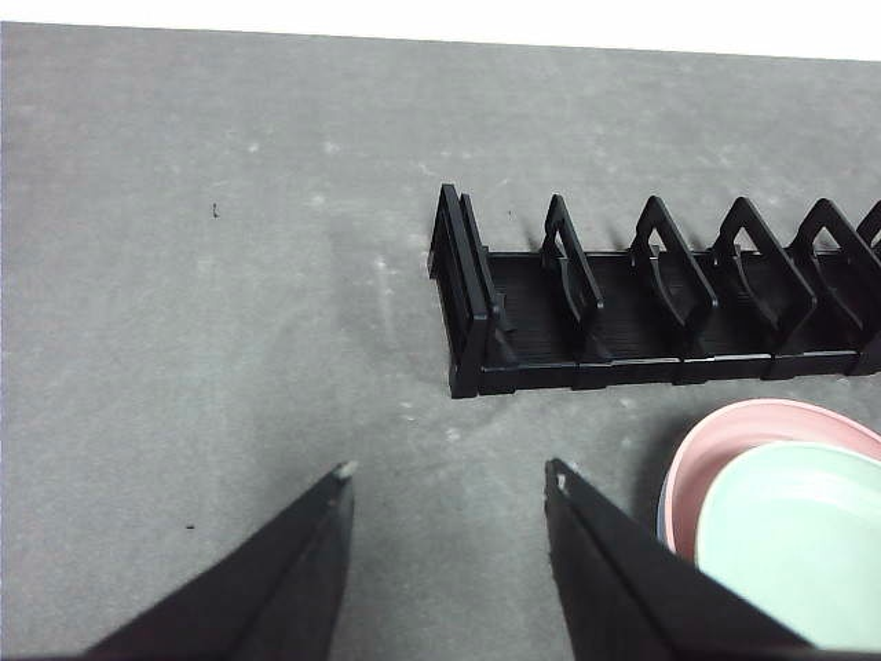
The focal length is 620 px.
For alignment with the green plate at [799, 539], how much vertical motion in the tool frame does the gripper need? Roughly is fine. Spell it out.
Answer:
down one hundred seventy-five millimetres
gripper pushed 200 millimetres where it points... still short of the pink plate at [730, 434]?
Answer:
yep
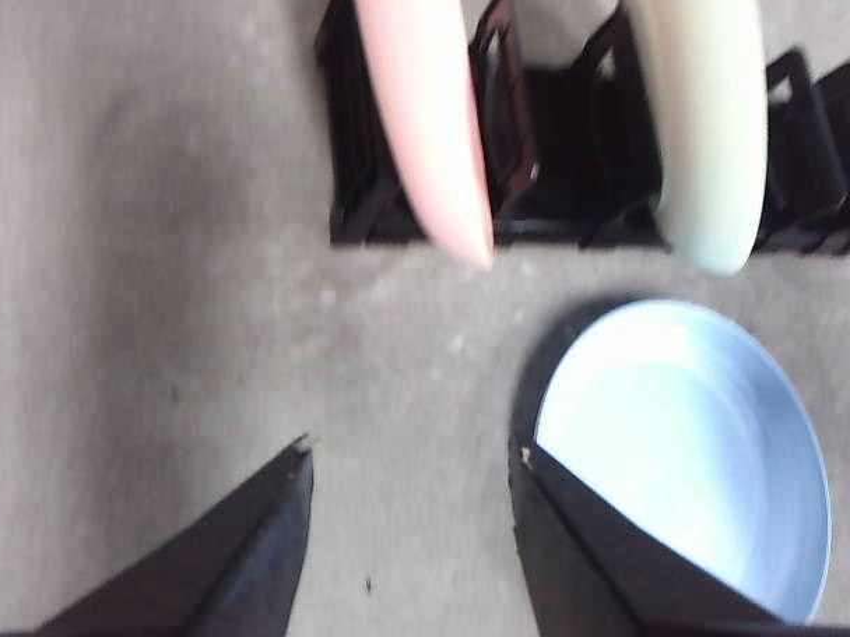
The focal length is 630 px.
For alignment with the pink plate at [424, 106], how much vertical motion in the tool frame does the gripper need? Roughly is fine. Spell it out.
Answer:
up fifty-seven millimetres
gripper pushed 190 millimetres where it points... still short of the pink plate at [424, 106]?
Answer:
nope
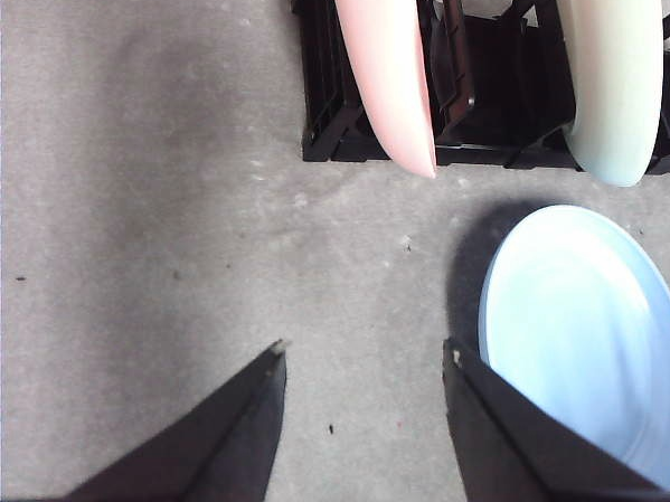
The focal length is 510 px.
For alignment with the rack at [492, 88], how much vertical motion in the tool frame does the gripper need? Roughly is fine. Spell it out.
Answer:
up forty millimetres
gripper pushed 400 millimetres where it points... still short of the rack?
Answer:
nope
